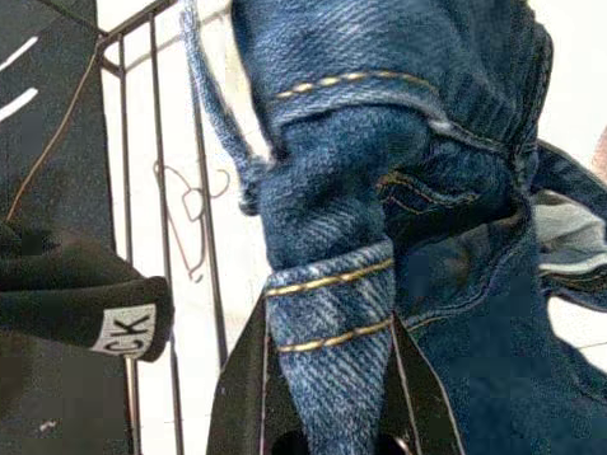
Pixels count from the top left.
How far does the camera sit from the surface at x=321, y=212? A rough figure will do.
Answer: 7 cm
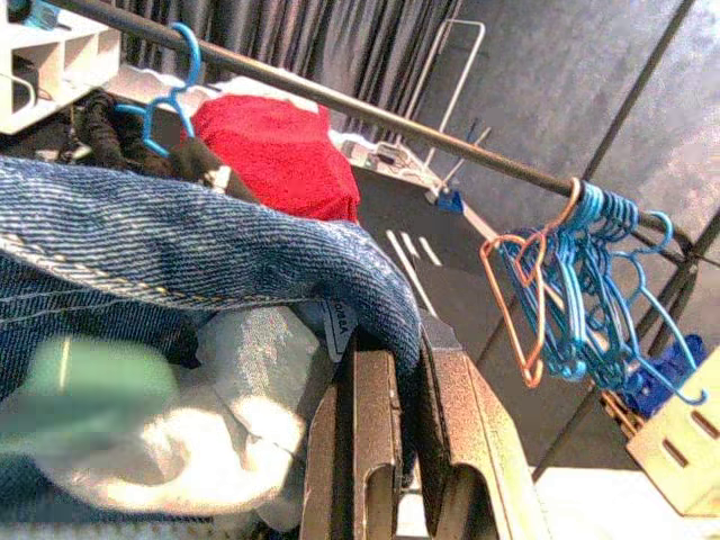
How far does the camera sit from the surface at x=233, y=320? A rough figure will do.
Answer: 9 cm
